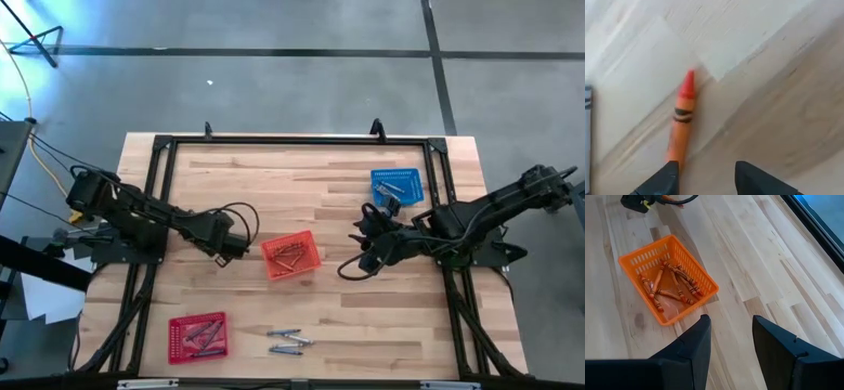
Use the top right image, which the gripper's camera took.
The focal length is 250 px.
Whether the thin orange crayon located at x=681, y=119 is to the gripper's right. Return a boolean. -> False
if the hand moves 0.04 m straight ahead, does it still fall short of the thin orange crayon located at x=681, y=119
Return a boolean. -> False
